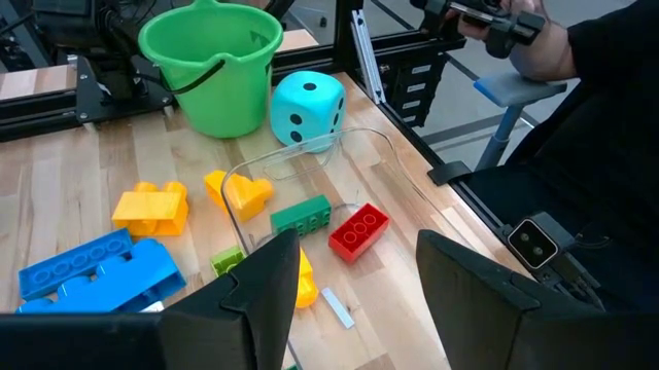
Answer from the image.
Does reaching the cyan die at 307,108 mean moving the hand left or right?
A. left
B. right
A. left
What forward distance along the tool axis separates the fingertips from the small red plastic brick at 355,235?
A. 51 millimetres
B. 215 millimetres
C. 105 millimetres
B. 215 millimetres
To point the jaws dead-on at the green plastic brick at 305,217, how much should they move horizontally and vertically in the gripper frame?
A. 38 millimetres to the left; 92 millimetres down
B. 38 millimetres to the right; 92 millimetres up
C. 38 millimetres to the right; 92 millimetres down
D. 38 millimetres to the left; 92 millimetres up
A. 38 millimetres to the left; 92 millimetres down
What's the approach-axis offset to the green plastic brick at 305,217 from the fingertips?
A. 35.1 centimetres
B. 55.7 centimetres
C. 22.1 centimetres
C. 22.1 centimetres
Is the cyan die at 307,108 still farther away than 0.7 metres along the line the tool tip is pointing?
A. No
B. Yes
A. No
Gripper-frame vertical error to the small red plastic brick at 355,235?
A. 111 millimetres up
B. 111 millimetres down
B. 111 millimetres down
